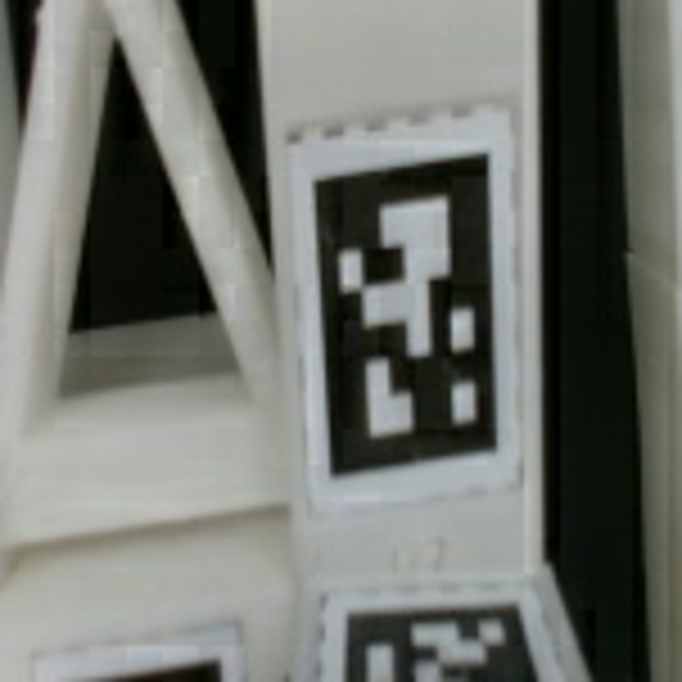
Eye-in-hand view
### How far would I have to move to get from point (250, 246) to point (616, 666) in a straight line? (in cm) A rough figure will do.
15

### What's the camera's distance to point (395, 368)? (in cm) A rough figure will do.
8

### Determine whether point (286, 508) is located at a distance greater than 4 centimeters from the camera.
Yep.

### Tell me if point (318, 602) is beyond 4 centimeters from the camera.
Yep.

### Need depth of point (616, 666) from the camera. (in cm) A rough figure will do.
19

